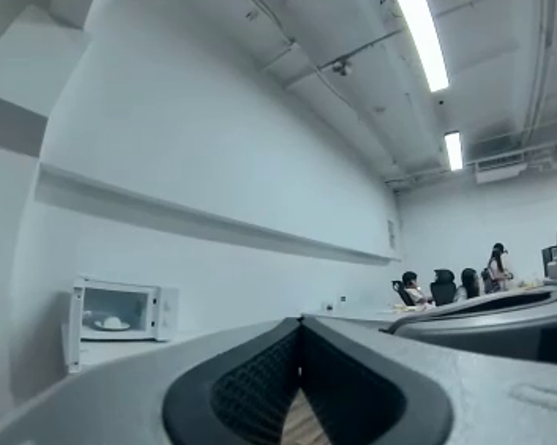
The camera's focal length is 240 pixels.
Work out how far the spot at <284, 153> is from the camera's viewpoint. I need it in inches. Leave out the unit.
87.6
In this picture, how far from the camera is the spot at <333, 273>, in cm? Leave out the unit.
283.5
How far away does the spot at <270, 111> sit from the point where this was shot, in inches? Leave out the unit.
84.6
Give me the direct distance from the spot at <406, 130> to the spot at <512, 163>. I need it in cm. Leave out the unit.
227.8
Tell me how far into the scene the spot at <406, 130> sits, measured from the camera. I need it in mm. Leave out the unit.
3259
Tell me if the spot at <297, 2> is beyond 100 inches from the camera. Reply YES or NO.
NO.
